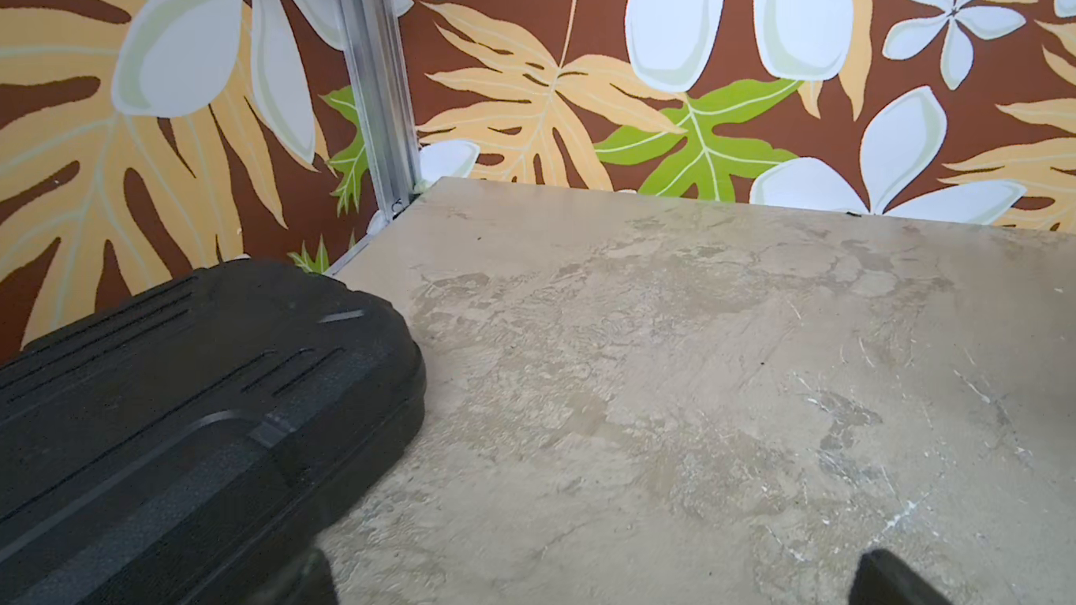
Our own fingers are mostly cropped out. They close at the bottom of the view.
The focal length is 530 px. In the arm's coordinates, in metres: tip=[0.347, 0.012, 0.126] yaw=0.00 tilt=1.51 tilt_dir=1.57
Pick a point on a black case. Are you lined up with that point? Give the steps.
Black case: pixel (110, 469)
Spot straight below the gripper: below the picture
Error right in the picture ≈ -0.158 m
Error up in the picture ≈ 0.064 m
Picture right, in the arm's axes = (cos(yaw), sin(yaw)) = (cos(0.00), sin(0.00)) = (1.000, 0.000)
Picture up, in the arm's axes = (-sin(yaw), cos(yaw)) = (0.000, 1.000)
Move = error right × picture right + error up × picture up = -0.158 × (1.000, 0.000) + 0.064 × (0.000, 1.000) = (-0.158, 0.064) m
Target = tip + move = (0.347, 0.012) + (-0.158, 0.064) = (0.189, 0.076) m
Distance to move = √((-0.158)² + 0.064²) = 0.170 m
Lined up (within 0.02 m)? 0.170 ≥ 0.02, so no
